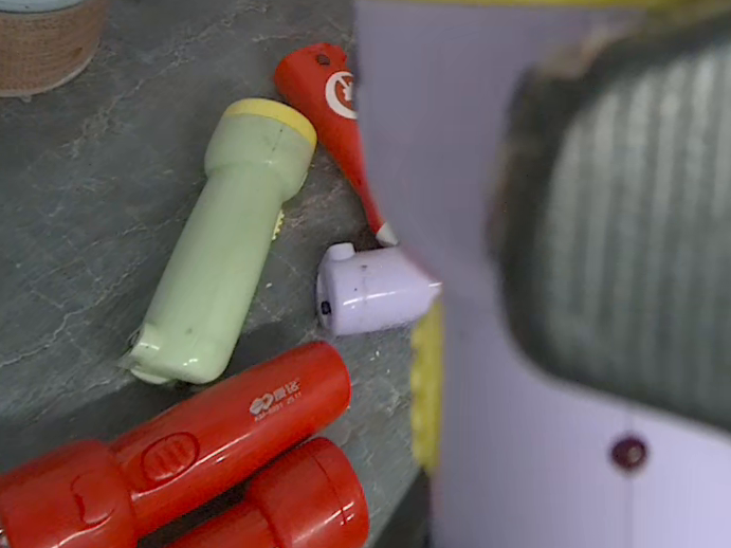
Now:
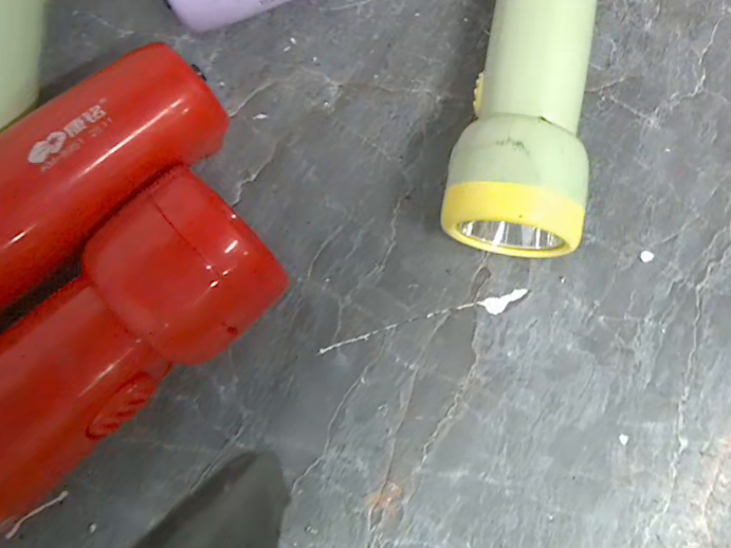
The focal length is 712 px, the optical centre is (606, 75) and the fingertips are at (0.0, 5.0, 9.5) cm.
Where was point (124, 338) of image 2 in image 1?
out of view
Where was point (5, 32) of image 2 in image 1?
[233, 307]
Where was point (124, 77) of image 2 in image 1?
[308, 363]
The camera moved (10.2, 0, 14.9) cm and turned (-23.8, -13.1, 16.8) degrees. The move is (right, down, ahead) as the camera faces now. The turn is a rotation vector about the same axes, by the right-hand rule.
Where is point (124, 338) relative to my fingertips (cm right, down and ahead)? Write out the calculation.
Same point in image 1: out of view, so can't triangulate
Depth by eye: about 18.0 cm
Right of the camera: about -12.2 cm
Down from the camera: about 6.2 cm
Offset = (right, down, depth) - fingertips = (-12.2, 6.2, 18.0) - (0.0, 5.0, 9.5) = (-12.2, 1.2, 8.5) cm
Between the fingers? no
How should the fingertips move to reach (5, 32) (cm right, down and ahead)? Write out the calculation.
Same point in image 1: (233, 307)
Lens distortion: small
Corrected for the turn = (233, 307) rotated by (23.8, 13.1, -16.8) degrees = (467, 62)
Disparity in x = 467 - 5 = 462 px
Pixels from centre = 467 - 606 = -139 px
Depth = (focal length * move right - pixels from centre * move ahead) / disparity = (712 * 10.2 - (-139) * 14.9) / 462 = (7262.4 - (-2071.1)) / 462 = 9333.5 / 462 = 20.2 cm
Right of the camera = (x - centre x) * depth / focal length = (5 - 606) * 20.2 / 712 = -17.1 cm
Down from the camera = (y - centre y) * depth / focal length = (32 - 75) * 20.2 / 712 = -1.2 cm
Offset = (right, down, depth) - fingertips = (-17.1, -1.2, 20.2) - (0.0, 5.0, 9.5) = (-17.1, -6.2, 10.7) cm
Between the fingers? no
